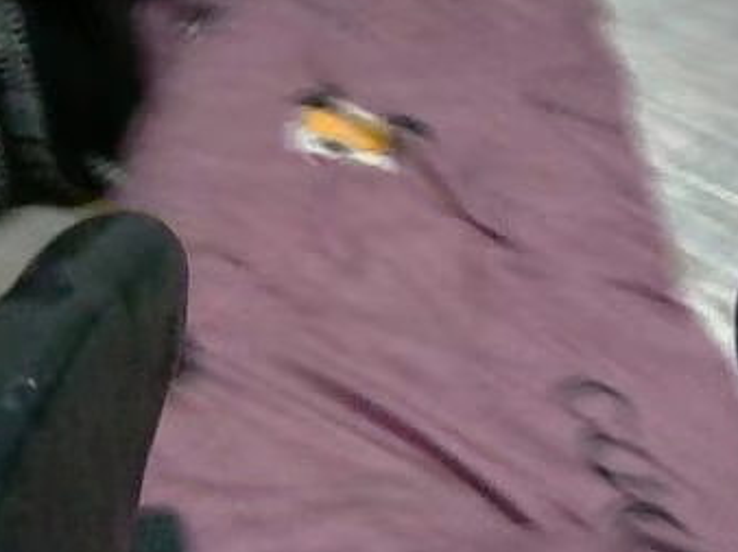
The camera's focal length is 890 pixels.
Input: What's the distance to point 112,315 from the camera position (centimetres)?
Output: approximately 7.8 cm
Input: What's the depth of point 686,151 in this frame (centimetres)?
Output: approximately 77.8 cm
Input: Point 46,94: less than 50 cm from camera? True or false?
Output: false
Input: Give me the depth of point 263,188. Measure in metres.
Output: approximately 0.642 m
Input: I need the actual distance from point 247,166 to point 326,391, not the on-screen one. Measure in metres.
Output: approximately 0.238 m
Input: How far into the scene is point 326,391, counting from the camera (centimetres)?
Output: approximately 48.7 cm
